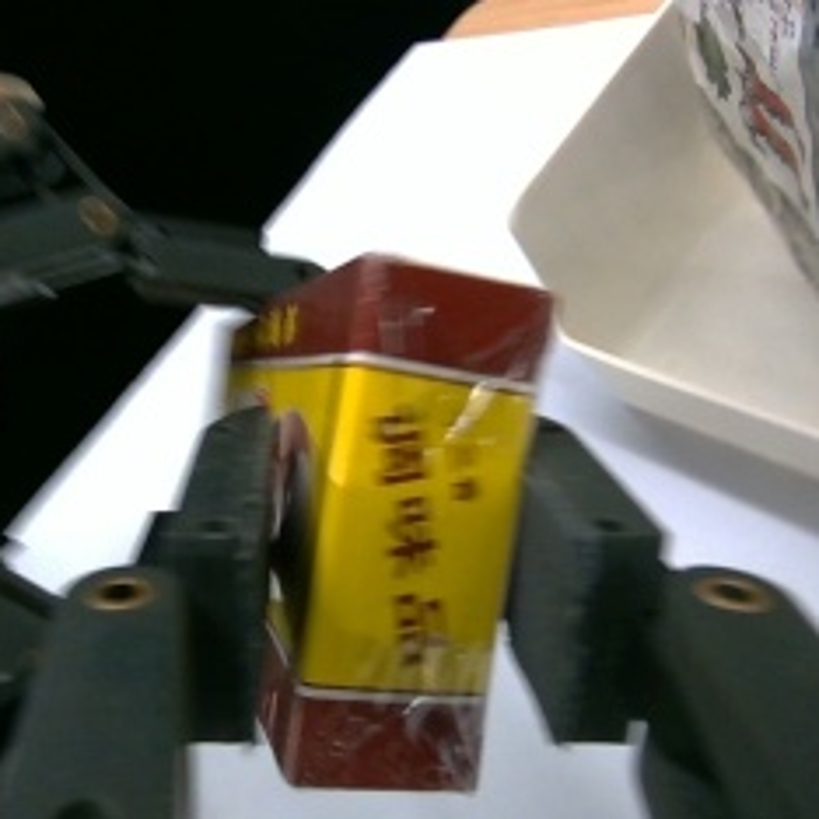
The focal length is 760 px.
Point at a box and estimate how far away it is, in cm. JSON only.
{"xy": [386, 526], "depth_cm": 9.8}
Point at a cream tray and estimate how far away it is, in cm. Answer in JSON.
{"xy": [656, 316], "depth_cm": 30.2}
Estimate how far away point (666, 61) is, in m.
0.267
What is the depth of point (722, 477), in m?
0.256
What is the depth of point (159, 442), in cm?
51.1
